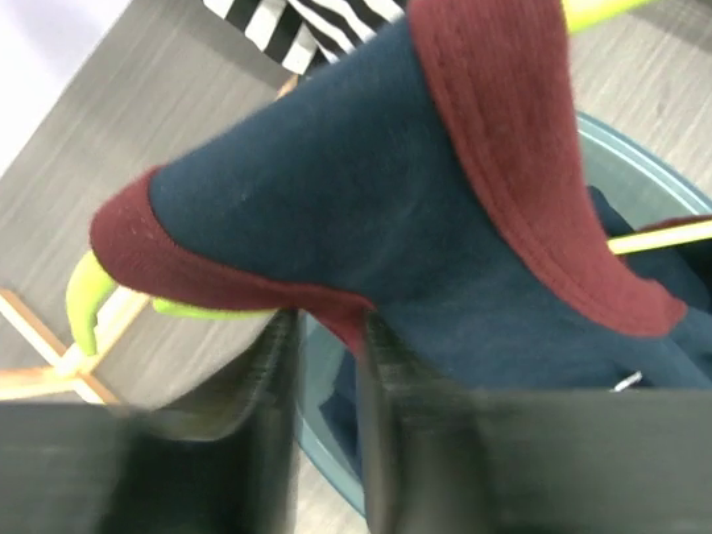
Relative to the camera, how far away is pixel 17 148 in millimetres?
583

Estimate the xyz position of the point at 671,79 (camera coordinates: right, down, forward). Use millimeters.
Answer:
(302, -179, 493)

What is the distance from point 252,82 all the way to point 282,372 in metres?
0.511

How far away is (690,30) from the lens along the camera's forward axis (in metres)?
0.496

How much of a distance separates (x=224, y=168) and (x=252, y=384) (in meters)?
0.042

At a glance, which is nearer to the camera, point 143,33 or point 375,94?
point 375,94

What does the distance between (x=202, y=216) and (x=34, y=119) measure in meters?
0.609

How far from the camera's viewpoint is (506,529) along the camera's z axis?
0.126ft

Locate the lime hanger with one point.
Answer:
(95, 309)

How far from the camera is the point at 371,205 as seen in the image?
0.104m

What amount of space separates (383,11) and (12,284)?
51.9cm

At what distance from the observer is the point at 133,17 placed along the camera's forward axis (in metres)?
0.586

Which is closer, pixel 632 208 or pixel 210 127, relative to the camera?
pixel 632 208

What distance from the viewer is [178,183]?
0.337 feet

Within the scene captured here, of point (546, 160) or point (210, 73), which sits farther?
point (210, 73)

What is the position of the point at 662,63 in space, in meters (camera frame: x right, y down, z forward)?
(0.295, -0.196, 0.496)

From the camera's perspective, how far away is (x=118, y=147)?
0.568 meters

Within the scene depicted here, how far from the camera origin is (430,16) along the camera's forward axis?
7.9 cm
